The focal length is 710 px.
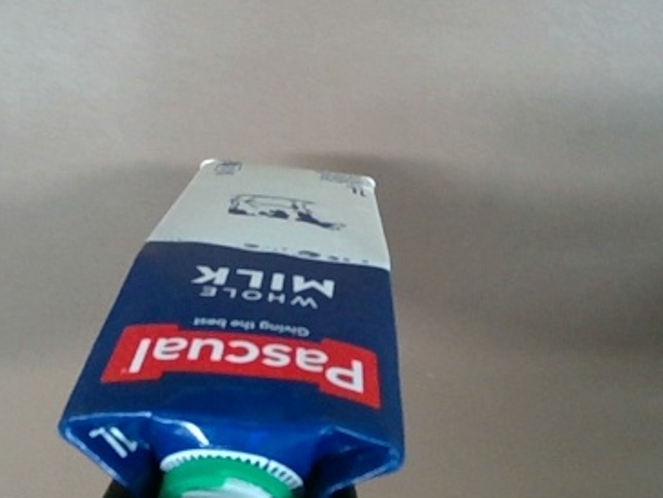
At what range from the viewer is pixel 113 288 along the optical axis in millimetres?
418

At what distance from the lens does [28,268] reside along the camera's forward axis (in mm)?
414

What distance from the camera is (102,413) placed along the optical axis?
0.13m

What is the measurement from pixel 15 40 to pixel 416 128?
23.1cm

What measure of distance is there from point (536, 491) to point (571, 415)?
0.185 ft

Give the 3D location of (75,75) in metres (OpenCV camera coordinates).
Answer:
(-0.145, -0.098, 0.389)

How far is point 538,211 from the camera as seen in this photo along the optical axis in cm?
41.6

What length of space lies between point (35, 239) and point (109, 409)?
0.32 meters

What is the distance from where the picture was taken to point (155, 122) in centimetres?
39.7

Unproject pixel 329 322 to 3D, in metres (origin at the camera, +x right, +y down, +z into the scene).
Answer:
(-0.001, 0.017, 0.166)

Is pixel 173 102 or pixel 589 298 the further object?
pixel 589 298

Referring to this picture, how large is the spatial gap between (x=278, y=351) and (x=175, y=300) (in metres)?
0.03

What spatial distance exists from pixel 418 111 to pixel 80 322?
238 millimetres

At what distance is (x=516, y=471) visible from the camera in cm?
45.5

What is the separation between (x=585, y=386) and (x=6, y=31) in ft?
1.31

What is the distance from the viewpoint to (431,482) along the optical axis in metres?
0.46

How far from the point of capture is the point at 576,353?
0.44m

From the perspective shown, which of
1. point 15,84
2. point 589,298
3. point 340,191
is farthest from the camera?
point 589,298

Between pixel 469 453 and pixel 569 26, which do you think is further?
pixel 469 453

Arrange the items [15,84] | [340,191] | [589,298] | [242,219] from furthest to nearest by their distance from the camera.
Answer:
1. [589,298]
2. [15,84]
3. [340,191]
4. [242,219]

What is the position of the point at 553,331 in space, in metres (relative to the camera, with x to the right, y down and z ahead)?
(0.133, 0.050, 0.434)

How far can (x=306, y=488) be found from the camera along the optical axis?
136 millimetres

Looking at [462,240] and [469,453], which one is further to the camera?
[469,453]
